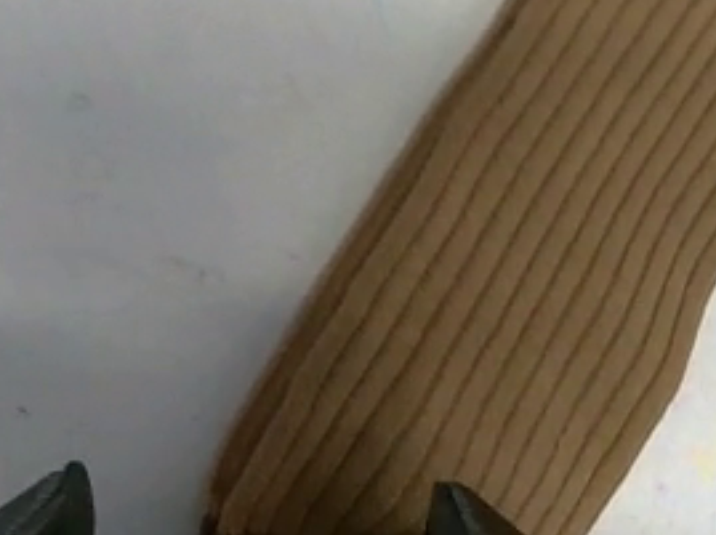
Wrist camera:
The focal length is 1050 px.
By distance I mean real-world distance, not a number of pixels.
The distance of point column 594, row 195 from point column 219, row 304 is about 7.4cm.
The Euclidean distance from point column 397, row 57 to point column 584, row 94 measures 3.8cm.
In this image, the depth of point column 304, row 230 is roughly 17.6cm.
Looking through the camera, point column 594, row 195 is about 19.7cm away.
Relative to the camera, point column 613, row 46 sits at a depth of 19.5cm.
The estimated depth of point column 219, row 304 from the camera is 17.2cm.
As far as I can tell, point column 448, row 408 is 19.1cm from the camera.
